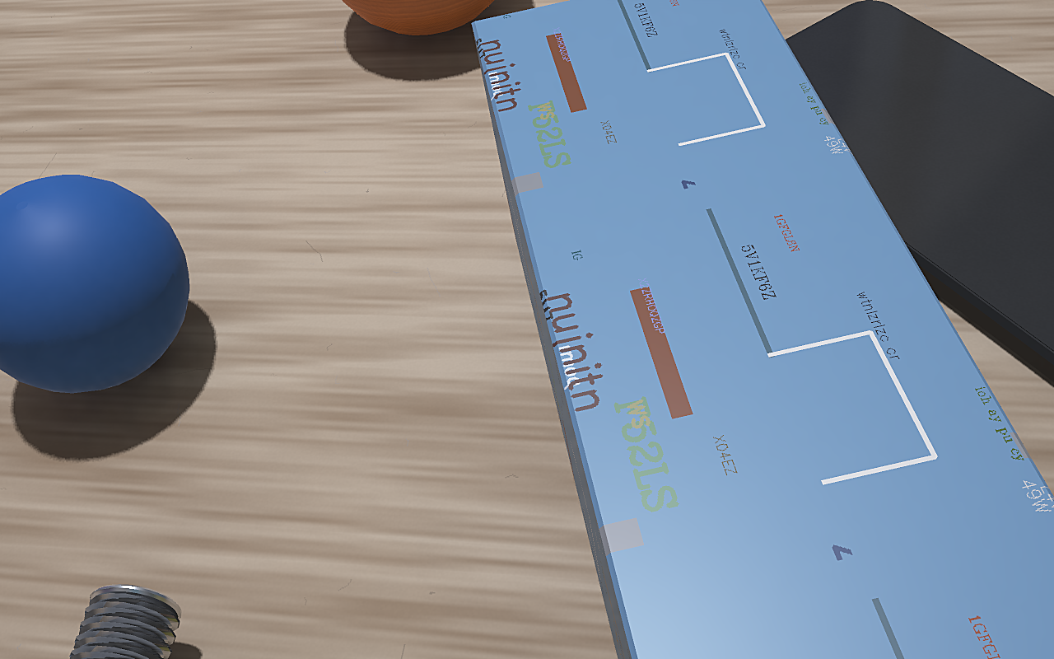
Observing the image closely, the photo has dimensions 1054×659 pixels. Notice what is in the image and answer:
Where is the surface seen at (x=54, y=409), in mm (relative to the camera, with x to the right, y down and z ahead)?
(-129, 22, 290)

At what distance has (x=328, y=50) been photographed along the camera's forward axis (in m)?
0.382

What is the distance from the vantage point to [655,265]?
0.639 feet

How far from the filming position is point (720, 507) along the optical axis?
16.1cm

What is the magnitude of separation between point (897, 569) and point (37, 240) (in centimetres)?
20.4

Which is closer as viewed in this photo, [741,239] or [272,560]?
[741,239]

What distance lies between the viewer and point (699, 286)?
0.190m

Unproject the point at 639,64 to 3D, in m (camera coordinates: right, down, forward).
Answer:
(0.025, -0.058, 0.233)

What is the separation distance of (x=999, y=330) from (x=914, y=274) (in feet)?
0.288

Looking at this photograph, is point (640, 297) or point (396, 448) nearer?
point (640, 297)

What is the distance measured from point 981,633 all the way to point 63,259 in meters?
0.210

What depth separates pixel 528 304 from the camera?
29.1 cm

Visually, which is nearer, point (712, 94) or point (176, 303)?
point (712, 94)

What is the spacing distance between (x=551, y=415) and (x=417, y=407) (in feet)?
0.115

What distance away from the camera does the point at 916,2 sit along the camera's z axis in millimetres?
353

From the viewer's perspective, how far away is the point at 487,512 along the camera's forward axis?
0.251 meters

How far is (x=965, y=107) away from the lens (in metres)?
0.305
